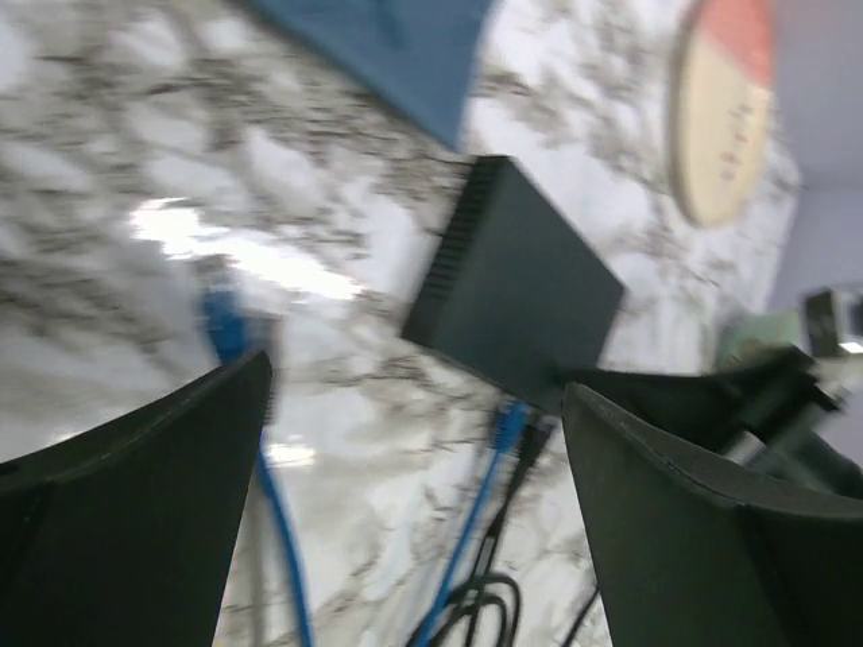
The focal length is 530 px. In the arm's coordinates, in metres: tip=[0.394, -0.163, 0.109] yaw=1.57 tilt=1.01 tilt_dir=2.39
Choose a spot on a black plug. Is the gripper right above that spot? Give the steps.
Black plug: at (538, 440)
Spot straight below the gripper: (261, 348)
Error right in the picture ≈ 0.172 m
Error up in the picture ≈ -0.087 m
Picture right, in the arm's axes = (cos(yaw), sin(yaw)) = (cos(1.57), sin(1.57)) = (0.001, 1.000)
Picture up, in the arm's axes = (-sin(yaw), cos(yaw)) = (-1.000, 0.001)
Move = error right × picture right + error up × picture up = 0.172 × (0.001, 1.000) + (-0.087) × (-1.000, 0.001) = (0.087, 0.172) m
Goal = tip + move = (0.394, -0.163) + (0.087, 0.172) = (0.481, 0.009) m
Length of the move = √(0.087² + 0.172²) = 0.193 m
Lined up (within 0.02 m)? 0.193 ≥ 0.02, so no
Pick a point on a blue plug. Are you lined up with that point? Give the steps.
Blue plug: at (509, 425)
Spot straight below the gripper: (261, 348)
Error right in the picture ≈ 0.140 m
Error up in the picture ≈ -0.068 m
Picture right, in the arm's axes = (cos(yaw), sin(yaw)) = (cos(1.57), sin(1.57)) = (0.001, 1.000)
Picture up, in the arm's axes = (-sin(yaw), cos(yaw)) = (-1.000, 0.001)
Move = error right × picture right + error up × picture up = 0.140 × (0.001, 1.000) + (-0.068) × (-1.000, 0.001) = (0.068, 0.140) m
Goal = tip + move = (0.394, -0.163) + (0.068, 0.140) = (0.462, -0.023) m
Length of the move = √(0.068² + 0.140²) = 0.156 m
Lined up (within 0.02 m)? 0.156 ≥ 0.02, so no
